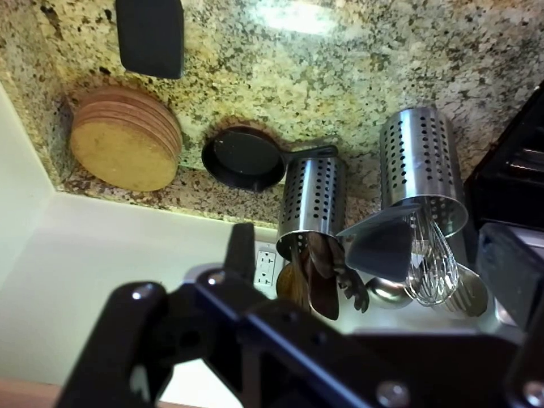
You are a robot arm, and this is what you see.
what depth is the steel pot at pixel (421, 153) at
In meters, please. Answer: Approximately 0.599 meters.
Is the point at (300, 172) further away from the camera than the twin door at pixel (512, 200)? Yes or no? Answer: I can't spot any twin door.
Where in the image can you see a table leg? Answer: I can't see the table leg here.
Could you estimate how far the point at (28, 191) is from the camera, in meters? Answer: Looks like 0.732 meters.
